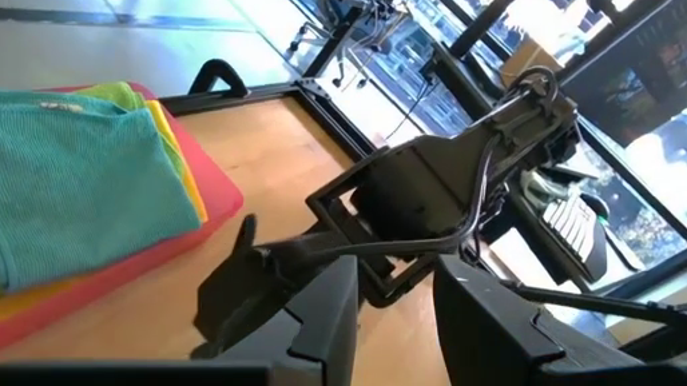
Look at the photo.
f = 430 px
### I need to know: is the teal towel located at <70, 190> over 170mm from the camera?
yes

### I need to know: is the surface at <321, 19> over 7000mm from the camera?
no

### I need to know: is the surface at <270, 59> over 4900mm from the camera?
no

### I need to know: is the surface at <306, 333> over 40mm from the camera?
yes

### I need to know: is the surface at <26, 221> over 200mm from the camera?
yes

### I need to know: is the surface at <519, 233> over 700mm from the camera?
yes

